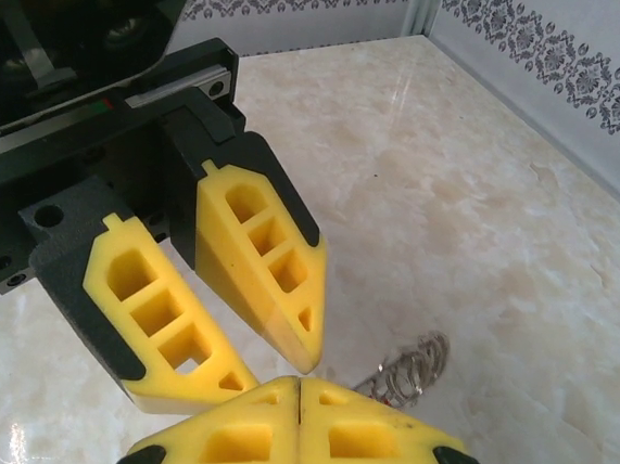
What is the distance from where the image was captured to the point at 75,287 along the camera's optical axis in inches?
3.81

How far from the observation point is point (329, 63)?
66.7 centimetres

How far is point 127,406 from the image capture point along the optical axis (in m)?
0.310

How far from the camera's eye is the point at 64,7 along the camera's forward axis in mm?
75

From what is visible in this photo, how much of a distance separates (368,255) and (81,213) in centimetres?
34.5

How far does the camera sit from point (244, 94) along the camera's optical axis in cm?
58.9

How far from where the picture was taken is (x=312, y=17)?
28.45 inches

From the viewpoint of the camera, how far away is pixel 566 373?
1.208 feet

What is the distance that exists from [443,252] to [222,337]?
14.58 inches

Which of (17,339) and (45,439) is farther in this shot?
(17,339)

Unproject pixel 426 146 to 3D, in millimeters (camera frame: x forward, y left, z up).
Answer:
(554, -149, 109)

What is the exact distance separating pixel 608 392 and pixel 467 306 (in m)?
0.130

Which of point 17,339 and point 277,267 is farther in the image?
point 17,339

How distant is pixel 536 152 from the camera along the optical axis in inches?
22.50

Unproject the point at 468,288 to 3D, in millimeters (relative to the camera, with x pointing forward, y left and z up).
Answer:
(415, -153, -55)

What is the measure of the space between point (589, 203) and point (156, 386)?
22.13 inches

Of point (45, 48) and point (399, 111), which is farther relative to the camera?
point (399, 111)

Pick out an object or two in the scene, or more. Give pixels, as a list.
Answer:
- keyring [413, 368]
